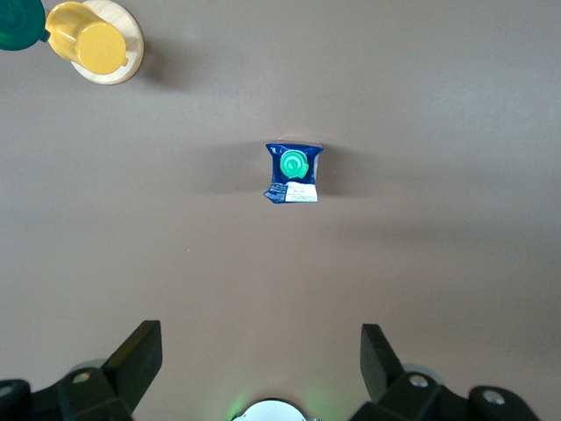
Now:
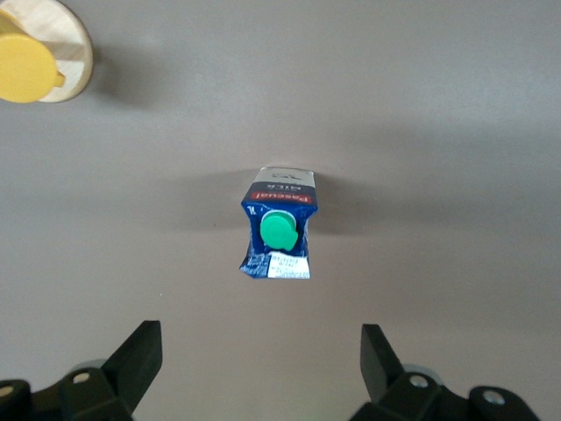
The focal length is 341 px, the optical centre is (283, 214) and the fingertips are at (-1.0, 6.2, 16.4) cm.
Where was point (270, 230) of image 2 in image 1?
[287, 163]
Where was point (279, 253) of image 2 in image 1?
[294, 183]
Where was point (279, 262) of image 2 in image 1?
[294, 190]
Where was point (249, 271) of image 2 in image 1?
[271, 196]
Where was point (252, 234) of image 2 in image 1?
[274, 168]
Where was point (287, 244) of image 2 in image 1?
[300, 173]
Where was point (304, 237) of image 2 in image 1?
[313, 169]
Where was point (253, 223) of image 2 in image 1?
[275, 160]
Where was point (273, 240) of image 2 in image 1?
[289, 171]
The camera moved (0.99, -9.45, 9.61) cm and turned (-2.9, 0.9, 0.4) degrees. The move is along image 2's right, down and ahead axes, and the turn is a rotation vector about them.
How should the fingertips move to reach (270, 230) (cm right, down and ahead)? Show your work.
Match in image 1: (287, 163)
Lens distortion: small
Corrected for the turn = (287, 163) rotated by (2.9, -0.9, -0.4) degrees = (281, 145)
Parallax in y = 145 − 230 = -85 px
Pixels from centre = 145 − 214 = -69 px
Depth = (focal length × move down − pixels from centre × move ahead) / parallax = (341 × (-9.45) − (-69) × 9.61) / (-85) = (-3222.45 − (-663.09)) / (-85) = -2559.36 / (-85) = 30.1 cm
Right of the camera = (x − centre x) × depth / focal length = (270 − 283) × 30.1 / 341 = -1.1 cm
Down from the camera = (y − centre y) × depth / focal length = (230 − 214) × 30.1 / 341 = 1.4 cm
From the fingertips = (right, down, depth) − fingertips = (-1.1, 1.4, 30.1) − (-1.0, 6.2, 16.4) = (-0.1, -4.8, 13.7) cm
Between the fingers? no
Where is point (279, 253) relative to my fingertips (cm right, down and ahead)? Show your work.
Match in image 1: (294, 183)
Lens distortion: small
Corrected for the turn = (294, 183) rotated by (2.9, -0.9, -0.4) degrees = (288, 165)
Parallax in y = 165 − 253 = -88 px
Pixels from centre = 165 − 214 = -49 px
Depth = (focal length × move down − pixels from centre × move ahead) / parallax = (341 × (-9.45) − (-49) × 9.61) / (-88) = (-3222.45 − (-470.89)) / (-88) = -2751.56 / (-88) = 31.3 cm
Right of the camera = (x − centre x) × depth / focal length = (279 − 283) × 31.3 / 341 = -0.4 cm
Down from the camera = (y − centre y) × depth / focal length = (253 − 214) × 31.3 / 341 = 3.6 cm
From the fingertips = (right, down, depth) − fingertips = (-0.4, 3.6, 31.3) − (-1.0, 6.2, 16.4) = (0.6, -2.6, 14.9) cm
Between the fingers? no
